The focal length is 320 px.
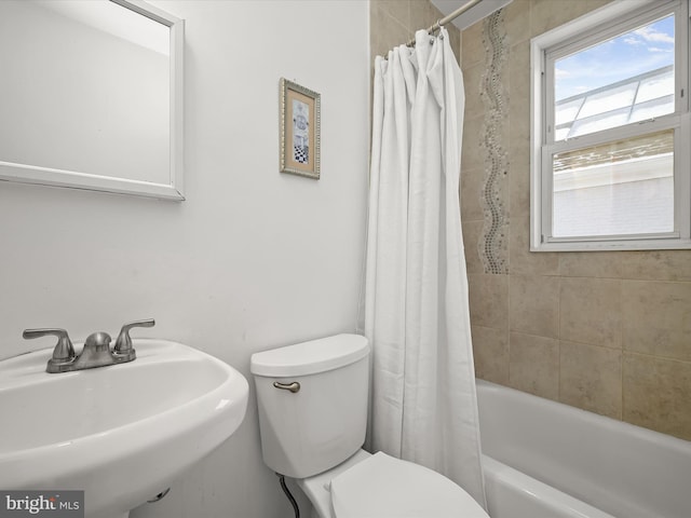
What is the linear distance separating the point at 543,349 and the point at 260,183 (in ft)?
5.00

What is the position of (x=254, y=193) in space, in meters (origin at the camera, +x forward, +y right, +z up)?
(1.07, -0.30, 0.22)

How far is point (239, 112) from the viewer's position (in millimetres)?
1036

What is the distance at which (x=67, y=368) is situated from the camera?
670 mm

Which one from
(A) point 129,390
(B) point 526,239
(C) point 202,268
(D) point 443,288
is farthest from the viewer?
(B) point 526,239

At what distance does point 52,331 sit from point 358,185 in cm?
111

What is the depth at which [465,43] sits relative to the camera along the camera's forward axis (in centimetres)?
192

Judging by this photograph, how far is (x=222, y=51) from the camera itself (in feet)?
3.28

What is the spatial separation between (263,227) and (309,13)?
2.78 feet

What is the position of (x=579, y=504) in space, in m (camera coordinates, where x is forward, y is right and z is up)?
(0.89, 0.64, -0.67)

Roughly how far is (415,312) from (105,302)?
0.96m

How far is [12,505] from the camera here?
0.43 meters

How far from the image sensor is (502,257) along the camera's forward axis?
175 cm

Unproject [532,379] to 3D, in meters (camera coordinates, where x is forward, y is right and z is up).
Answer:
(1.62, 0.94, -0.60)

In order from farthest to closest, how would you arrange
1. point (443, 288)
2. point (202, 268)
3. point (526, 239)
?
1. point (526, 239)
2. point (443, 288)
3. point (202, 268)

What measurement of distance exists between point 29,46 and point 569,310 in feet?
6.71

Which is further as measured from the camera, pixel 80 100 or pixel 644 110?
pixel 644 110

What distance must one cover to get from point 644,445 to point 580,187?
44.0 inches

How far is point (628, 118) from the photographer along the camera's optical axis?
4.74ft

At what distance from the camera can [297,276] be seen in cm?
120

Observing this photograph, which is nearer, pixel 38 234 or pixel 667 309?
pixel 38 234

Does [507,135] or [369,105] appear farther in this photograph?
[507,135]

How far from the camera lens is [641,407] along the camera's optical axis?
133cm
